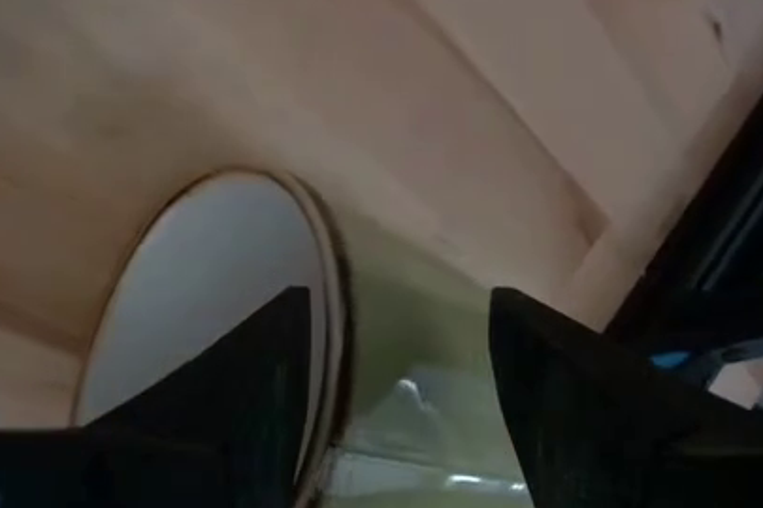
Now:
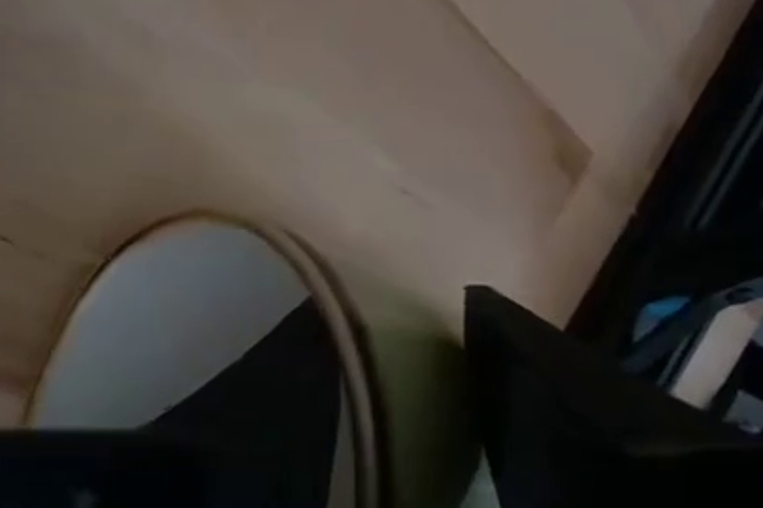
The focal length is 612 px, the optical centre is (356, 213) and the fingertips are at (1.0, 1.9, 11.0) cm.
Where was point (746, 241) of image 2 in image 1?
[743, 307]
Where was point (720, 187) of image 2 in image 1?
[724, 257]
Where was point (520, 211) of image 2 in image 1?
[542, 265]
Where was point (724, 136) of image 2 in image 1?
[730, 212]
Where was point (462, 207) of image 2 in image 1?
[491, 257]
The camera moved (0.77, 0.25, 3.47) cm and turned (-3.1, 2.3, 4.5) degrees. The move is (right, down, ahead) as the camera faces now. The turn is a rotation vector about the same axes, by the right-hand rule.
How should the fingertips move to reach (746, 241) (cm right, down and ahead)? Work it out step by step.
In image 1: (743, 307)
Lens distortion: small
Corrected for the turn = (743, 307) rotated by (3.1, -2.3, -4.5) degrees = (712, 243)
Parallax in x = 712 − 746 = -34 px
Pixels from centre = 712 − 356 = 356 px
Depth = (focal length × move right − pixels from centre × move ahead) ÷ parallax = (612 × 0.77 − 356 × 3.47) ÷ (-34) = (471.24 − 1235.32) ÷ (-34) = -764.08 ÷ (-34) = 22.5 cm
Right of the camera ≈ 14.5 cm
Down from the camera ≈ 1.0 cm
From the fingertips = (right, down, depth) − fingertips = (14.5, 1.0, 22.5) − (1.0, 1.9, 11.0) = (13.5, -0.9, 11.5) cm
Would closing now pinch that exact spot? no
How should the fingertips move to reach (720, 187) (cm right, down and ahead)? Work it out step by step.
In image 1: (724, 257)
Lens distortion: small
Corrected for the turn = (724, 257) rotated by (3.1, -2.3, -4.5) degrees = (692, 196)
Parallax in x = 692 − 720 = -28 px
Pixels from centre = 692 − 356 = 336 px
Depth = (focal length × move right − pixels from centre × move ahead) ÷ parallax = (612 × 0.77 − 336 × 3.47) ÷ (-28) = (471.24 − 1165.92) ÷ (-28) = -694.68 ÷ (-28) = 24.8 cm
Right of the camera = (x − centre x) × depth ÷ focal length = (720 − 356) × 24.8 ÷ 612 = 14.8 cm
Down from the camera = (y − centre y) × depth ÷ focal length = (187 − 213) × 24.8 ÷ 612 = -1.1 cm
From the fingertips = (right, down, depth) − fingertips = (14.8, -1.1, 24.8) − (1.0, 1.9, 11.0) = (13.8, -3.0, 13.8) cm
Would closing now pinch that exact spot? no
